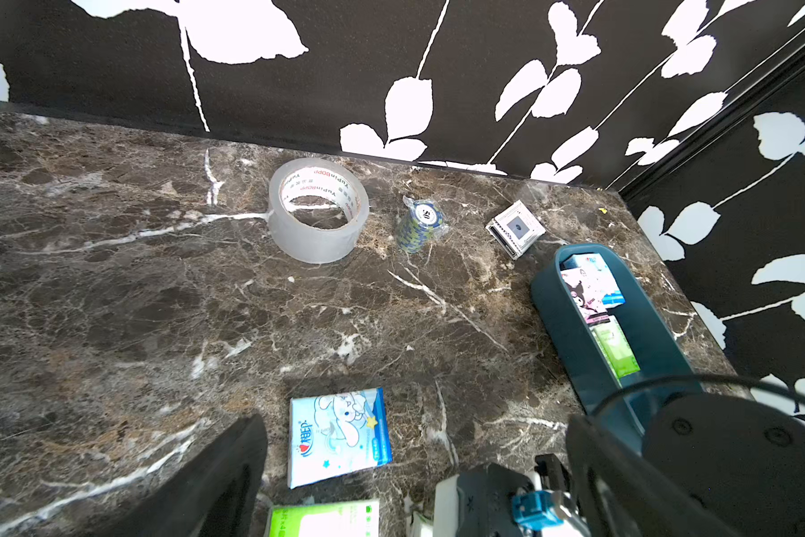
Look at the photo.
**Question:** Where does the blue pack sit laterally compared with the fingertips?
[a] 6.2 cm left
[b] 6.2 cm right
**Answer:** a

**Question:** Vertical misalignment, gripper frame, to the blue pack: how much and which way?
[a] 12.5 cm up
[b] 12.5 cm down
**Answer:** b

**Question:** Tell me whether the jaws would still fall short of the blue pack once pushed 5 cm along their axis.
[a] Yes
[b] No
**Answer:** a

